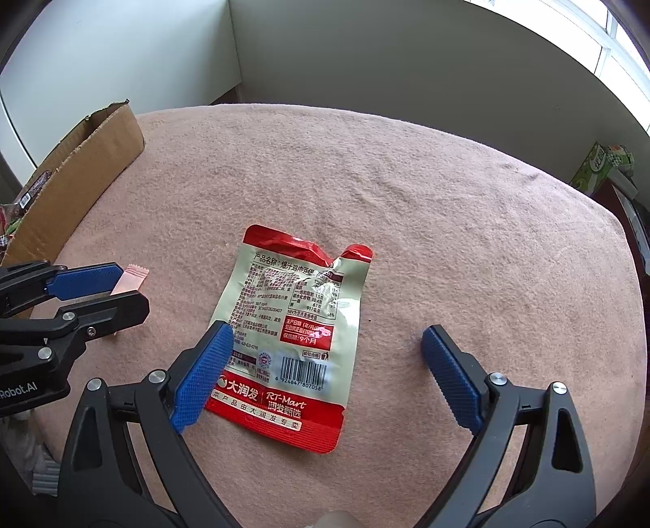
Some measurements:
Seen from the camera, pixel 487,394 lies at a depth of 6.0 centimeters.
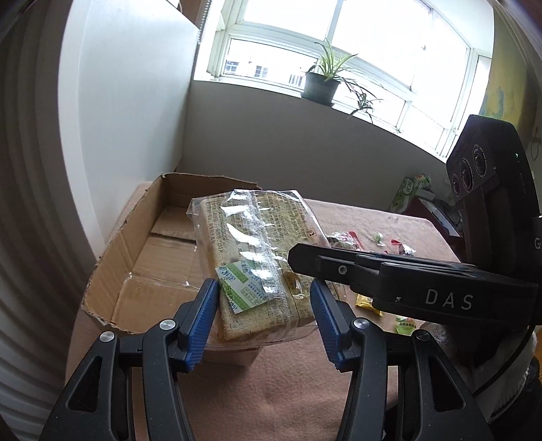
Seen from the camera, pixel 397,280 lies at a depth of 6.4 centimeters.
